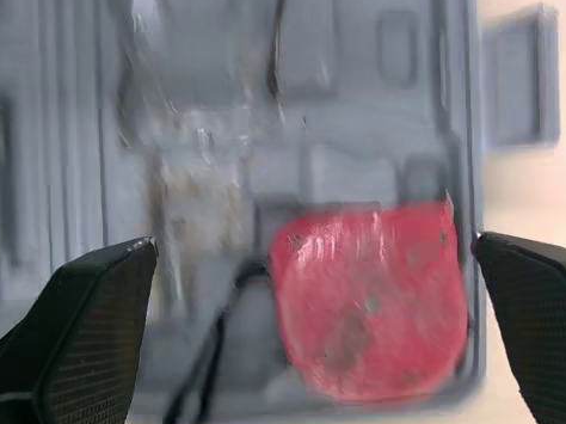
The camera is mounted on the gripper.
- is point (442,109) closer than 10cm to the camera
= no
- Checking: how far is point (240,234) from my camera right now? (in centimeters) Digits only.
= 15.6
- dist point (442,109) to point (551,350)? (in centimeters) Digits only.
= 9.8
